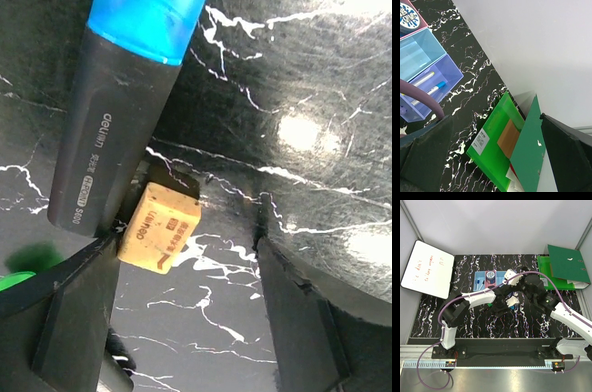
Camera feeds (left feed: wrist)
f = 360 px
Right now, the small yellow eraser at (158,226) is 2.4 cm from the gripper tips.
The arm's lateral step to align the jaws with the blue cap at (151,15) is 0.9 cm to the left.
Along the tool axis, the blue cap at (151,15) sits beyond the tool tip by 0.9 cm.
